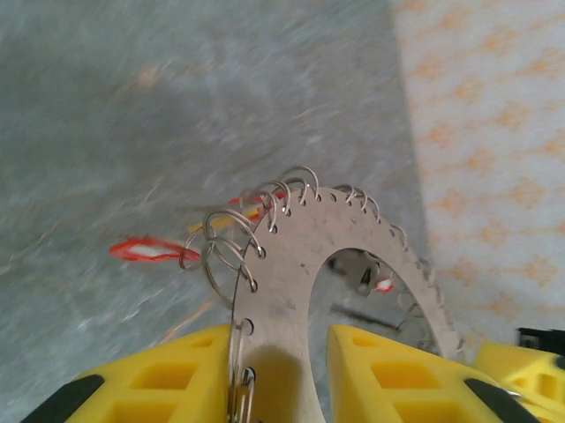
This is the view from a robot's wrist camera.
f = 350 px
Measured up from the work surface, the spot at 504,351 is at 18.0 centimetres.
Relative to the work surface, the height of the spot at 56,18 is 0.0 centimetres.
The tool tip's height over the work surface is 15.1 centimetres.
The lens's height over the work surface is 21.5 centimetres.
